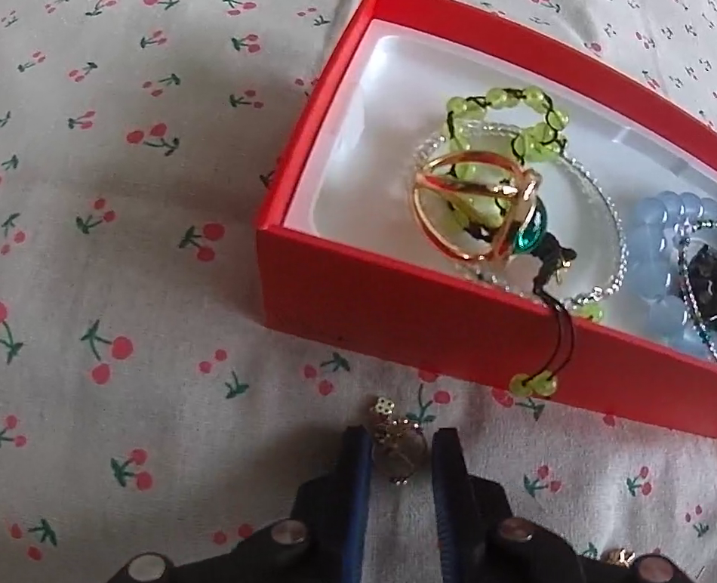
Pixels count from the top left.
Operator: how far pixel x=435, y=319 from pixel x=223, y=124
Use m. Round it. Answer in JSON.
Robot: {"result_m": 0.10}
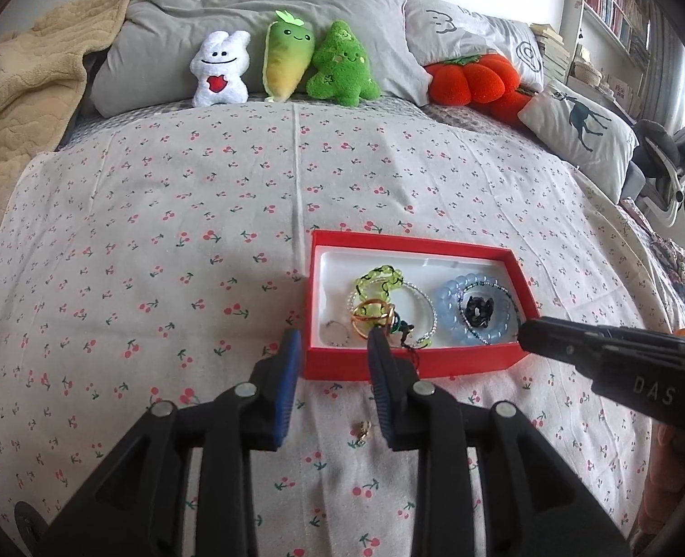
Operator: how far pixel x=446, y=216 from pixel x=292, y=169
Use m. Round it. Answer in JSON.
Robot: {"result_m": 0.20}
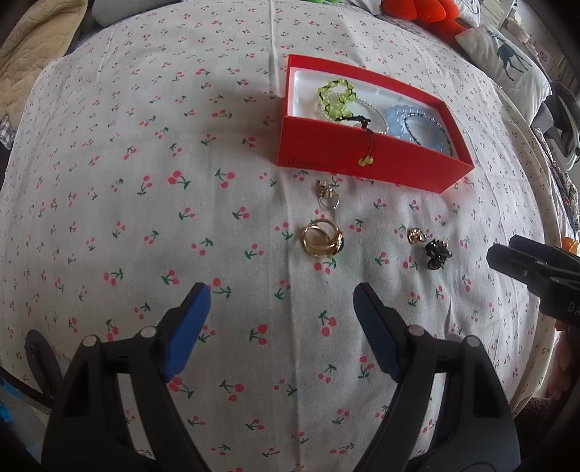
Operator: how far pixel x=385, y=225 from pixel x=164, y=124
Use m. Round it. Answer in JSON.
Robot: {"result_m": 0.22}
